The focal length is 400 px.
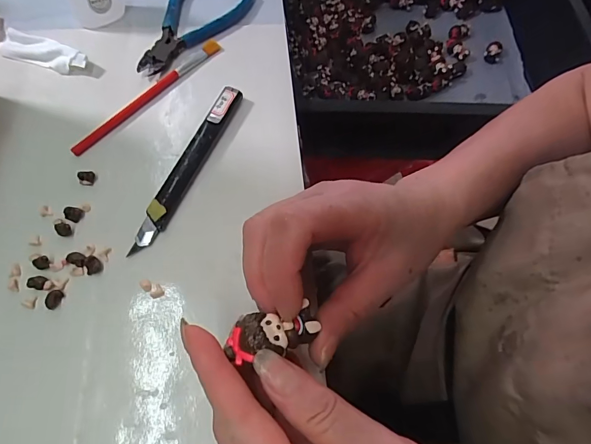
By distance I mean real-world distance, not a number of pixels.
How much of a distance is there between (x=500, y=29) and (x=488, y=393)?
79.9cm

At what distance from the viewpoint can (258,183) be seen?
27.1cm

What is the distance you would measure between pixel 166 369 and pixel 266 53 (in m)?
0.26

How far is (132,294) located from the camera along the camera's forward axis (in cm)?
23.4

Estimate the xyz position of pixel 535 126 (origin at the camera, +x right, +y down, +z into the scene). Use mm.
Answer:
(167, -68, 307)

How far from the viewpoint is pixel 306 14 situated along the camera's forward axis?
74.2 centimetres

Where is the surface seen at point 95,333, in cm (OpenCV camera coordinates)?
(-11.8, 6.6, 22.4)

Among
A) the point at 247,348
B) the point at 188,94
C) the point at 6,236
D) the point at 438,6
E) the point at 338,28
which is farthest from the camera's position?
the point at 438,6

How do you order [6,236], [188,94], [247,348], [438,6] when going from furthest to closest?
[438,6]
[188,94]
[6,236]
[247,348]

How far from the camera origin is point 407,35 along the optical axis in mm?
753

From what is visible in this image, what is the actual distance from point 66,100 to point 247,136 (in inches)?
5.61

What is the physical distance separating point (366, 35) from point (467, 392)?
0.68m

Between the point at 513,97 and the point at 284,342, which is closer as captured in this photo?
the point at 284,342

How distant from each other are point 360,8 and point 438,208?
26.70 inches

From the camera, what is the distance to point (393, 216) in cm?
20.9

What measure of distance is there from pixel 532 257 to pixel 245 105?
0.675 ft

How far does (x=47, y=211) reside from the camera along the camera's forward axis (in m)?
0.25

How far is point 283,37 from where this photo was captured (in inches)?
13.38

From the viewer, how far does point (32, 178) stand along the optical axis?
0.26 meters

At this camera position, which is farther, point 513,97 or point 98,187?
point 513,97

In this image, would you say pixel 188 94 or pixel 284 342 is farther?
pixel 188 94

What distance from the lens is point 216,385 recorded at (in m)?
0.16

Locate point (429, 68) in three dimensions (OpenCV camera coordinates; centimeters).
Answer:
(22.3, -26.1, 71.6)
